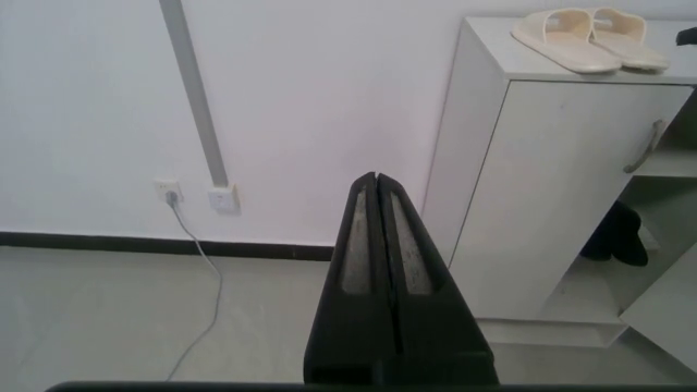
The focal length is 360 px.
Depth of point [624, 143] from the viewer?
0.585 m
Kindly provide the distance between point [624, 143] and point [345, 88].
0.563 m
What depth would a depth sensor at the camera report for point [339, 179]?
1.026 m
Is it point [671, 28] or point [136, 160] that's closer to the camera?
point [671, 28]
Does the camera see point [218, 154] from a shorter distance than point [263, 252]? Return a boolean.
true
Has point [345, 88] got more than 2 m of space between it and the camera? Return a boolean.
false
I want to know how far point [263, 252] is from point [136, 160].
0.473 m
